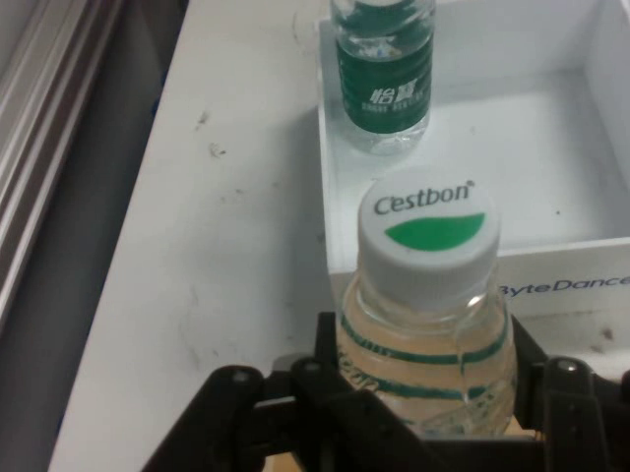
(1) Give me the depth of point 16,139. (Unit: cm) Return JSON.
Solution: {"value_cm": 51.4}
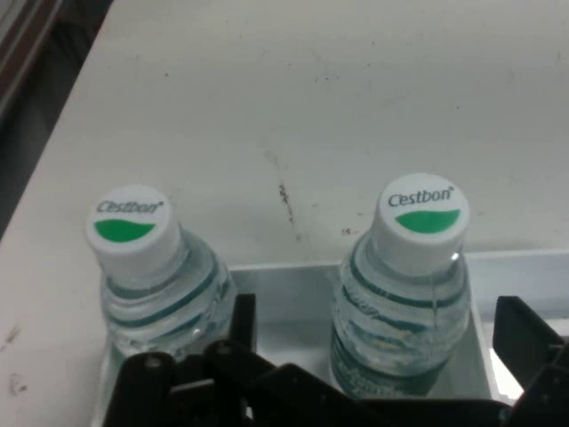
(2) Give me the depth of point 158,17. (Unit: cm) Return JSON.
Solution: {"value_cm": 57.0}
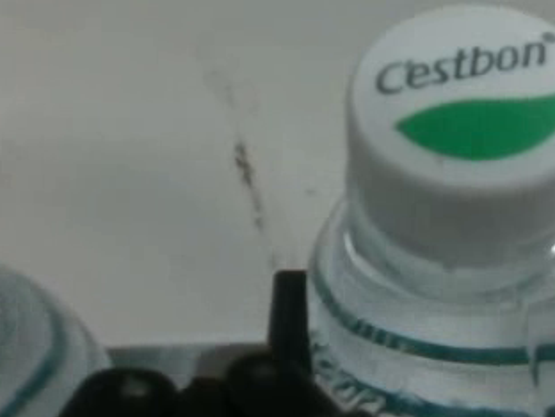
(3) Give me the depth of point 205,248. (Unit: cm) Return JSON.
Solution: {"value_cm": 38.9}
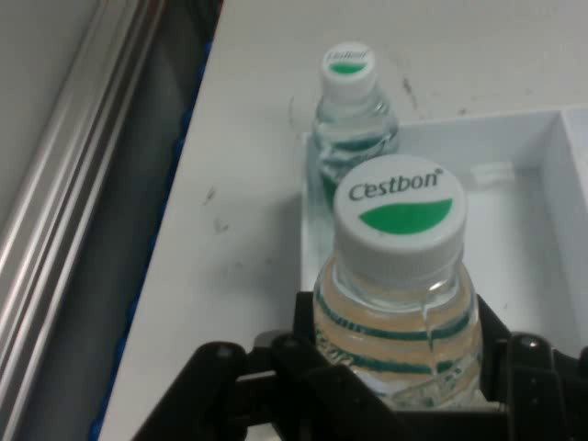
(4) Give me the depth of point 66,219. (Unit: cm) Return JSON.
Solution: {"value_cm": 56.9}
